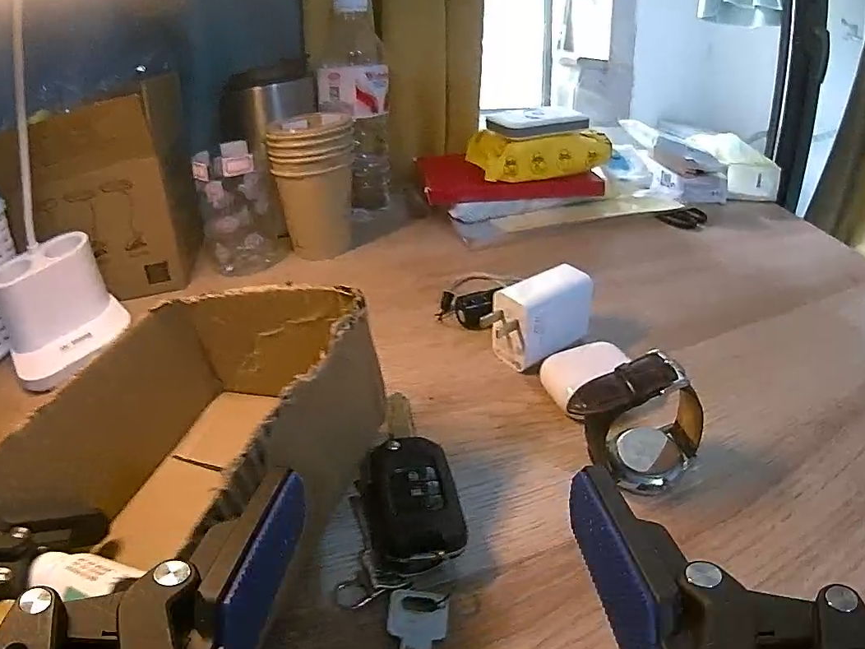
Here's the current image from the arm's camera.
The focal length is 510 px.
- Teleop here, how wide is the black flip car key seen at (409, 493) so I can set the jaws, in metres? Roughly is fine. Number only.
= 0.04
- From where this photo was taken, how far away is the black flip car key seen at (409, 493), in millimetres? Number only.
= 205
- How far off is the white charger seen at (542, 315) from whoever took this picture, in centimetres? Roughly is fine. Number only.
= 28
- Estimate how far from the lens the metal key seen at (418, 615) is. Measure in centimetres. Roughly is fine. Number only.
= 17
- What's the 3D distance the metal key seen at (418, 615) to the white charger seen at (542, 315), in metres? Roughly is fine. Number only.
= 0.17
